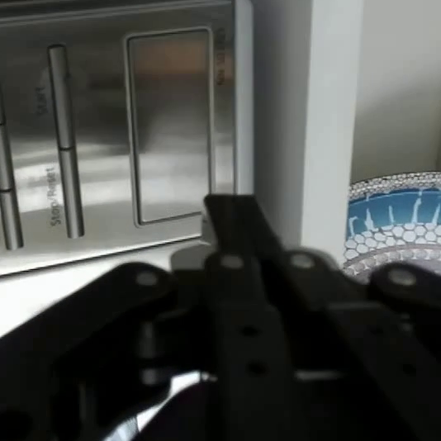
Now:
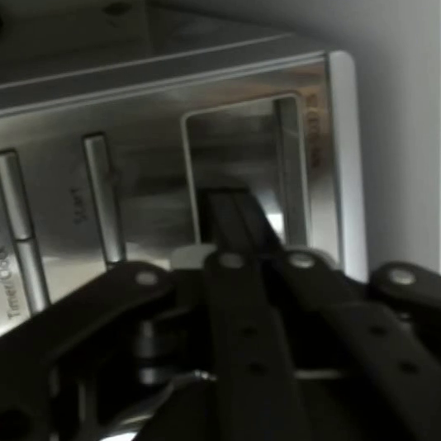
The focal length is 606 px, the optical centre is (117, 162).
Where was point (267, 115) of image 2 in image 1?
[186, 42]
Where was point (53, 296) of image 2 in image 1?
[16, 173]
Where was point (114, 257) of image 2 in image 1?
[65, 143]
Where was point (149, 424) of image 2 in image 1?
on the gripper
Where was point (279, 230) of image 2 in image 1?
[189, 134]
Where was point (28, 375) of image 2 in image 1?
on the gripper
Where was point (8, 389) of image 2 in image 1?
on the gripper
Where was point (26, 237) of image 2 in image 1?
out of view
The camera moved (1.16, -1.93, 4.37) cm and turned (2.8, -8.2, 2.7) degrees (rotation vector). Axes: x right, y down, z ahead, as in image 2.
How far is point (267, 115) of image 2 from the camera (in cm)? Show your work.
Same point in image 1: (186, 42)
Lens distortion: small
Without the rotation = (186, 42) rotated by (-2.8, 8.2, -2.7) degrees = (270, 65)
Disparity in y = 65 - 115 = -50 px
Pixels from centre = 65 - 162 = -97 px
Depth = (focal length × move down - pixels from centre × move ahead) / disparity = (606 × (-1.93) - (-97) × 4.37) / (-50) = (-1169.58 - (-423.89)) / (-50) = -745.69 / (-50) = 14.9 cm
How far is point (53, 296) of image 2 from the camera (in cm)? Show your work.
Same point in image 1: (16, 173)
Lens distortion: small
Without the rotation = (16, 173) rotated by (-2.8, 8.2, -2.7) degrees = (105, 205)
Disparity in y = 205 - 296 = -91 px
Pixels from centre = 205 - 162 = 43 px
Depth = (focal length × move down - pixels from centre × move ahead) / disparity = (606 × (-1.93) - 43 × 4.37) / (-91) = (-1169.58 - 187.91) / (-91) = -1357.49 / (-91) = 14.9 cm
